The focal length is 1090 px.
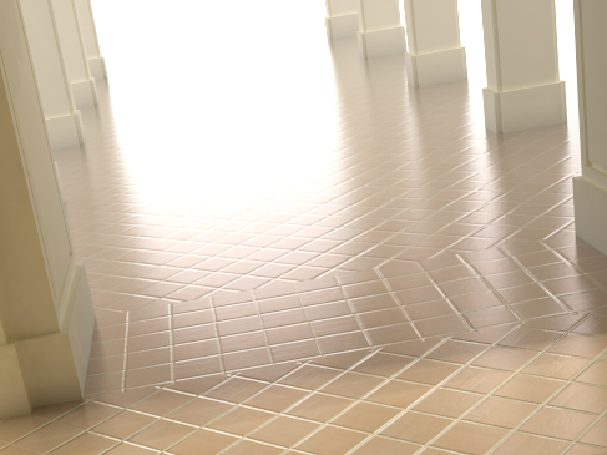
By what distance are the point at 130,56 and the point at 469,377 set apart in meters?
21.1

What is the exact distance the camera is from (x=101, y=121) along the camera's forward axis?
54.9 feet

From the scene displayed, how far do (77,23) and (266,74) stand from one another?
130 inches

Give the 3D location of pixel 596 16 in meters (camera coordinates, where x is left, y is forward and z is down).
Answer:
(-1.84, 7.22, -1.32)

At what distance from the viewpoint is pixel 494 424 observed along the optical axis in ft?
17.5

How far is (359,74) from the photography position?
57.0 feet

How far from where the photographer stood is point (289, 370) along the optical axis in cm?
630

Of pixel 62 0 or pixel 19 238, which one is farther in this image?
pixel 62 0

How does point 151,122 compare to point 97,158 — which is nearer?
point 97,158

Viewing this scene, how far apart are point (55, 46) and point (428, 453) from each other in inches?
426

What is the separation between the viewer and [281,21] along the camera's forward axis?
2843 centimetres

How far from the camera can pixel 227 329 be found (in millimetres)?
7111

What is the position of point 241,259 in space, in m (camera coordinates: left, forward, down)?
(0.49, 8.60, 0.26)

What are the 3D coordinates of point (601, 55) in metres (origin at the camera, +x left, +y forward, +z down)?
(-1.88, 7.23, -1.08)

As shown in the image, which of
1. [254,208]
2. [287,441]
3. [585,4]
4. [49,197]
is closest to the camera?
[287,441]

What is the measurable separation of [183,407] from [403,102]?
8934 millimetres

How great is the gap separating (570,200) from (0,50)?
4.85m

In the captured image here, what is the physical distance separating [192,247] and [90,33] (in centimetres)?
1397

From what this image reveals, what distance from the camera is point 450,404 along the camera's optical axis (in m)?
5.60

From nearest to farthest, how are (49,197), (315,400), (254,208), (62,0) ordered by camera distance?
(315,400) < (49,197) < (254,208) < (62,0)

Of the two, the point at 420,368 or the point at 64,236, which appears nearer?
the point at 420,368

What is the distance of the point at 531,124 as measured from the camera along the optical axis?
1169 centimetres

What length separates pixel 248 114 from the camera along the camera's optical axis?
50.3ft
